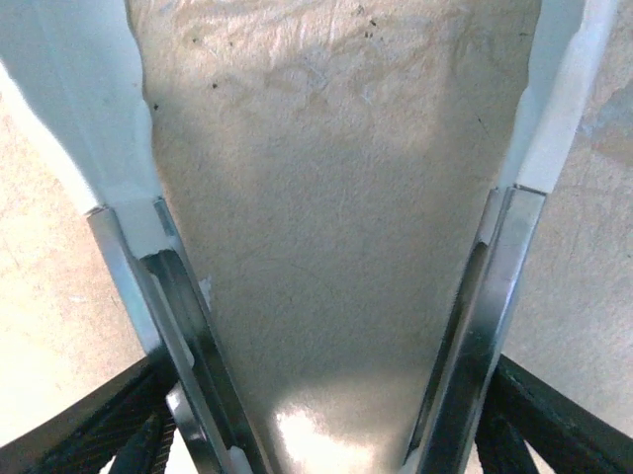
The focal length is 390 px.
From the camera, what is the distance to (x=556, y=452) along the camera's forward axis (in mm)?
61

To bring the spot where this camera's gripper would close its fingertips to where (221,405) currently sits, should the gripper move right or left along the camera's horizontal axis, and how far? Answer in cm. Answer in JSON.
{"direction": "left", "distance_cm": 2.4}

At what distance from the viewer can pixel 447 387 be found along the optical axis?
3.08 inches

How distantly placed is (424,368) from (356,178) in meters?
0.051

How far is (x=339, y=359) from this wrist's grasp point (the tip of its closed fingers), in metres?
0.005

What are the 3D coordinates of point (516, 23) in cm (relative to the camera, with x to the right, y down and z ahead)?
(4.7, -4.9, 8.9)

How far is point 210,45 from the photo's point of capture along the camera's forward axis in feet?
0.307

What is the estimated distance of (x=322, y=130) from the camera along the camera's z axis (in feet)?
0.308

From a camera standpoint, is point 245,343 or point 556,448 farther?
point 245,343

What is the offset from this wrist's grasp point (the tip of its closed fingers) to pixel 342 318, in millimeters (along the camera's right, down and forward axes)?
(5, -12, 2)

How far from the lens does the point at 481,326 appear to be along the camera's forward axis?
0.249 feet

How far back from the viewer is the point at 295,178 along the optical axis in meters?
0.095

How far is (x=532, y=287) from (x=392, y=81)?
61 mm

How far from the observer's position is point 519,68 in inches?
3.55

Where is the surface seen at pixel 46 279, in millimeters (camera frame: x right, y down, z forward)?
(-71, 12, 101)

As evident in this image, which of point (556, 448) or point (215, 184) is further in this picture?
point (215, 184)

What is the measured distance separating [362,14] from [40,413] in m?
0.133

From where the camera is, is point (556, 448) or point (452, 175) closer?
point (556, 448)

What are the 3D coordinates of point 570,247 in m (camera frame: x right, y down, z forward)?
(0.062, 0.003, 0.093)

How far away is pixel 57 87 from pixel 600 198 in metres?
0.127

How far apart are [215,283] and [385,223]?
4.5 centimetres

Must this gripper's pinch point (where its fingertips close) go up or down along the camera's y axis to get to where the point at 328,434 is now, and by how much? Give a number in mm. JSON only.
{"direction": "down", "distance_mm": 20}

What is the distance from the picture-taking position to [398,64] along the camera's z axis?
9.2 cm

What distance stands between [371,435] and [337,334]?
0.094ft

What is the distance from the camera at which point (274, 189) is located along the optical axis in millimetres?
96
